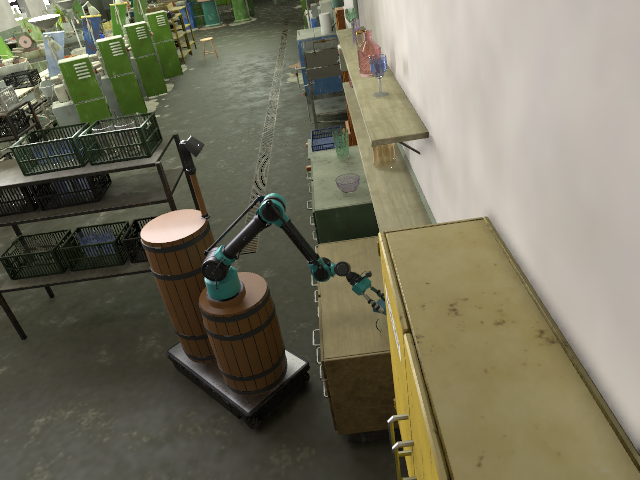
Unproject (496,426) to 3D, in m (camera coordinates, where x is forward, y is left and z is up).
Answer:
(0.716, -0.246, -0.260)

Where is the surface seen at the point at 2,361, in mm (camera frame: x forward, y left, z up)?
(3627, 2243, -858)

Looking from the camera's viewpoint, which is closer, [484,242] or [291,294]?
[484,242]

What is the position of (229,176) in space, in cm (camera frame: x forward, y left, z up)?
(585.1, 103.1, 72.4)

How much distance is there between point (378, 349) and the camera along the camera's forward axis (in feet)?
7.609

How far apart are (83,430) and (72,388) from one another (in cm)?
40.7

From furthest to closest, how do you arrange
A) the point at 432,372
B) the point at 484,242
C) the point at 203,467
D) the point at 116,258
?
the point at 116,258
the point at 203,467
the point at 484,242
the point at 432,372

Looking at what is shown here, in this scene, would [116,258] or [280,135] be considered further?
[280,135]

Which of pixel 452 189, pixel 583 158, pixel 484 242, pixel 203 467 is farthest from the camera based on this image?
pixel 203 467

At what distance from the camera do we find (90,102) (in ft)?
22.807

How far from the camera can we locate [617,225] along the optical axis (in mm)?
630

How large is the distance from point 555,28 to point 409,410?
719 mm

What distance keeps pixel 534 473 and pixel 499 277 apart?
1.361 feet

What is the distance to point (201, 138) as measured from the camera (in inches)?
281.15

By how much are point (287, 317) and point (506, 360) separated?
9.288ft

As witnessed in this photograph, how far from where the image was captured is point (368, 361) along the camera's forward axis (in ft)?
7.598

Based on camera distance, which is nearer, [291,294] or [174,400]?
[174,400]

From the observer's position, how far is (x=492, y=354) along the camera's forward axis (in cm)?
82.9

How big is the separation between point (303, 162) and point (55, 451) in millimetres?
3869

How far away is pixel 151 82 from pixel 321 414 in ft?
27.452

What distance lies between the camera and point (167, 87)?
1009.5 centimetres

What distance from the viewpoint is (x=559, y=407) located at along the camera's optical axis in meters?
0.727

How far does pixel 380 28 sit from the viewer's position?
2709mm
